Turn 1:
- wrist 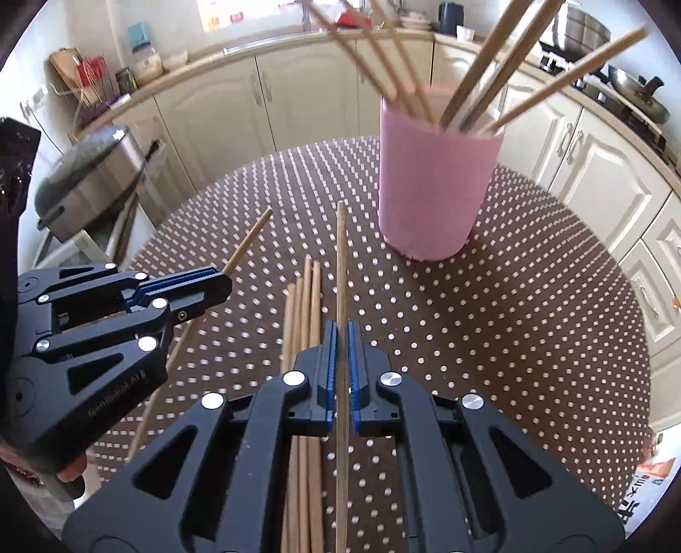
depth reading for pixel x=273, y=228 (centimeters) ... 23.3
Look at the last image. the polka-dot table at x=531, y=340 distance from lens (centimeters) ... 15.6
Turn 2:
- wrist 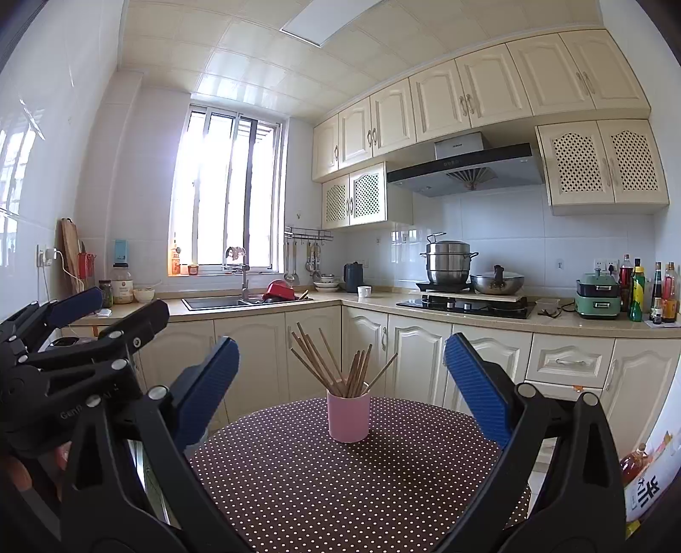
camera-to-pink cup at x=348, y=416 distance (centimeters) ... 42.9
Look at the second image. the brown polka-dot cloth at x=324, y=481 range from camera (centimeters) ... 31.6
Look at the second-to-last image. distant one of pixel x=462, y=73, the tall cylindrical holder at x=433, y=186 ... pixel x=462, y=73
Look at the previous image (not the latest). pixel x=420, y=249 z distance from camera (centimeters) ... 19.8
